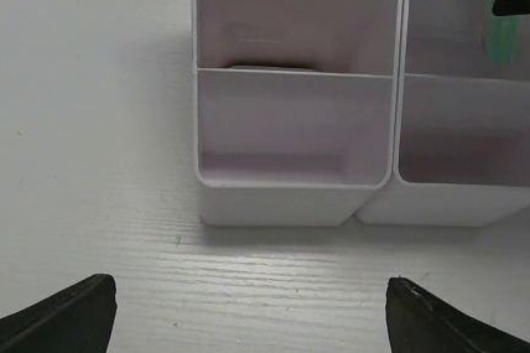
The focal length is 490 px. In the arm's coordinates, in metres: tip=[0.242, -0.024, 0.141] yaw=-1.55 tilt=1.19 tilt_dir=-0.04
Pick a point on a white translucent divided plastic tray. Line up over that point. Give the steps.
White translucent divided plastic tray: pixel (351, 97)
Where the gripper would land: (223, 331)
Gap right in the image ≈ 0.054 m
Gap up in the image ≈ 0.106 m
Image right, in the arm's axes = (cos(yaw), sin(yaw)) = (cos(-1.55), sin(-1.55)) = (0.021, -1.000)
Image up, in the arm's axes = (-sin(yaw), cos(yaw)) = (1.000, 0.021)
Move = gap right × image right + gap up × image up = 0.054 × (0.021, -1.000) + 0.106 × (1.000, 0.021) = (0.107, -0.052) m
New position = tip + move = (0.242, -0.024) + (0.107, -0.052) = (0.349, -0.076) m
Distance to move = √(0.107² + (-0.052)²) = 0.119 m
Lined up before moving (within 0.02 m)? 0.119 ≥ 0.02, so no
